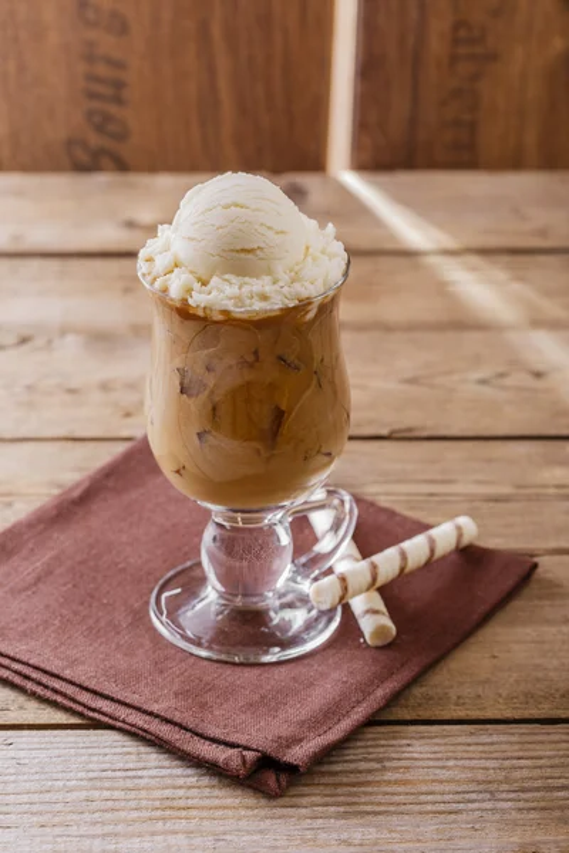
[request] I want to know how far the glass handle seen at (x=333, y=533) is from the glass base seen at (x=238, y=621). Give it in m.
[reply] Roughly 0.05 meters
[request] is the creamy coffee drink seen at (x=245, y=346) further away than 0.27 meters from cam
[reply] Yes
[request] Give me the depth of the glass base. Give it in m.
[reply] Roughly 0.73 meters
